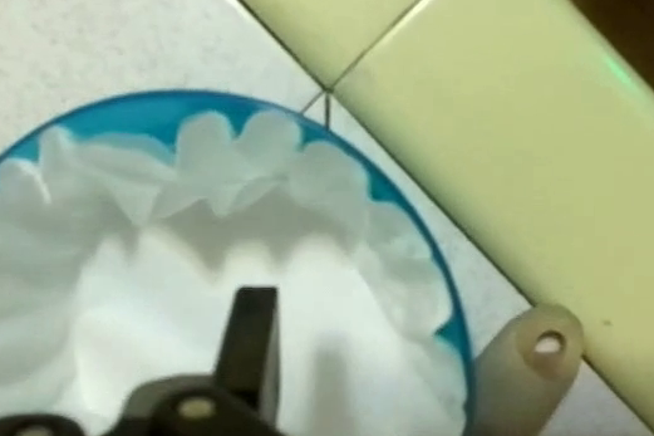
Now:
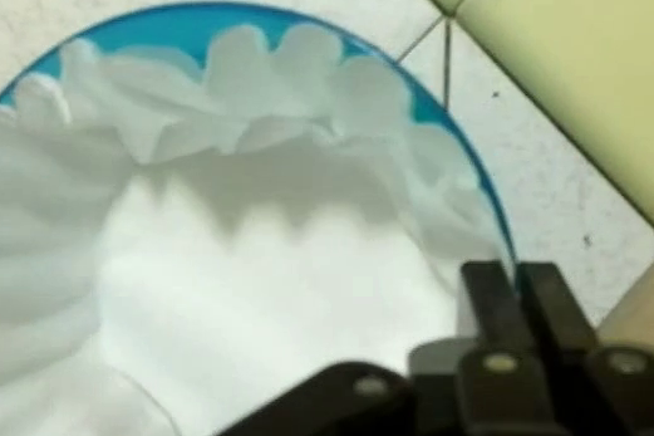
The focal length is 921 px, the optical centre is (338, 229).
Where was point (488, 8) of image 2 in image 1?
[362, 88]
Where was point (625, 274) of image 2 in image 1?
[488, 327]
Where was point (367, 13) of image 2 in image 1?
[253, 85]
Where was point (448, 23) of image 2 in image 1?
[328, 97]
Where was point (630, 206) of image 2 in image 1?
[492, 268]
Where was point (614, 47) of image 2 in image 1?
[475, 126]
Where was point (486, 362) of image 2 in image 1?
on the gripper
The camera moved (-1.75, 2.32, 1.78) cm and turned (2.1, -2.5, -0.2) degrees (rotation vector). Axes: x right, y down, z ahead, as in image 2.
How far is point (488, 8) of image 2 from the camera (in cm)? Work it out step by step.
Match in image 1: (362, 88)
Lens distortion: small
With the camera's turn undone = (362, 88) rotated by (-2.1, 2.5, 0.2) degrees = (403, 122)
Shift in y = 122 - 8 = 114 px
Pixels from centre = 122 - 229 = -107 px
Depth = (focal length × move down - pixels from centre × move ahead) / shift = (921 × 2.32 - (-107) × 1.78) / 114 = (2136.72 - (-190.46)) / 114 = 2327.18 / 114 = 20.4 cm
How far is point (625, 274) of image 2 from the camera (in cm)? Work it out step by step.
Match in image 1: (488, 327)
Lens distortion: small
With the camera's turn undone = (488, 327) rotated by (-2.1, 2.5, 0.2) degrees = (530, 363)
Shift in x = 530 - 625 = -95 px
Pixels from centre = 530 - 338 = 192 px
Depth = (focal length × move right - pixels from centre × move ahead) / shift = (921 × (-1.75) - 192 × 1.78) / (-95) = (-1611.75 - 341.76) / (-95) = -1953.51 / (-95) = 20.6 cm
